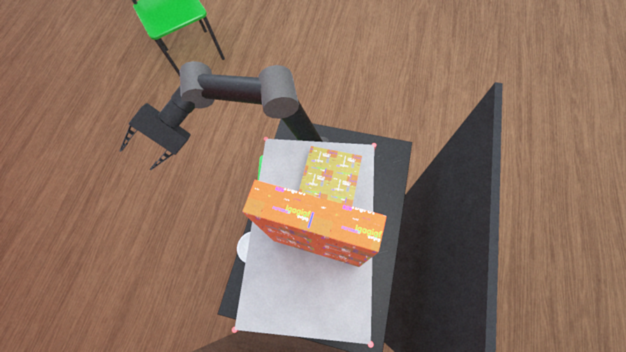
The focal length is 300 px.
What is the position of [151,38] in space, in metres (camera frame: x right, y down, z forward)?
(-1.134, -0.972, 2.100)

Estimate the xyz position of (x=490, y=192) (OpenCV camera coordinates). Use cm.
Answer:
(42.6, 3.9, 71.4)

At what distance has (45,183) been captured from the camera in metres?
2.231

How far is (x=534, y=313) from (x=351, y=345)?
4.826 ft

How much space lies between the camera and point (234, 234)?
2.024 m

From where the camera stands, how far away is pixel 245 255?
1056mm

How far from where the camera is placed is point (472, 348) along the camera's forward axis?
2.121ft

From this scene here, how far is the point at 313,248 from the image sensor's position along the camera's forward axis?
59.3cm

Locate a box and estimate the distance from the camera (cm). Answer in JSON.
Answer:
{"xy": [315, 223], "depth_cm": 42.9}

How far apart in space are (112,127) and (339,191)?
2402 millimetres

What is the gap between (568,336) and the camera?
5.639 ft

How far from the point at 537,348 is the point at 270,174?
6.404 feet

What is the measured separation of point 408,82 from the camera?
2.406m

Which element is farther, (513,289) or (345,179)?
(513,289)

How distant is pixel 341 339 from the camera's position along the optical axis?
0.617 metres

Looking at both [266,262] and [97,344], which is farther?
[97,344]

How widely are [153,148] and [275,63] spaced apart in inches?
47.18

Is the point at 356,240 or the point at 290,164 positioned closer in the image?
the point at 356,240
